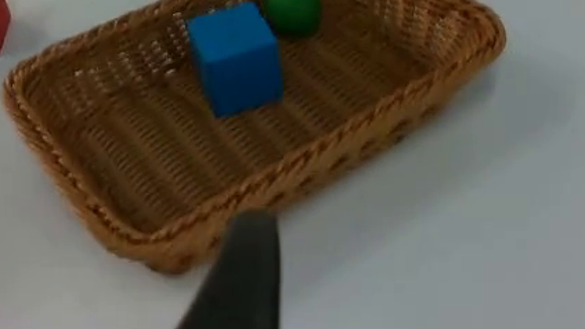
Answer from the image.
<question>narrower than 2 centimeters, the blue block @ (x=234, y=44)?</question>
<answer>no</answer>
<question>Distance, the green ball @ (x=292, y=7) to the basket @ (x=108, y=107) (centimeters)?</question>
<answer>Approximately 14.9 centimeters.</answer>
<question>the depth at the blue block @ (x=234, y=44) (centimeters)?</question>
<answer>54.7 centimeters or so.</answer>
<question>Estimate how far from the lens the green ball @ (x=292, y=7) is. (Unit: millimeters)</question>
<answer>Looks like 607 millimeters.</answer>
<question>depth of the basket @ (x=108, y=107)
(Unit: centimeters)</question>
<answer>Close to 57.8 centimeters.</answer>
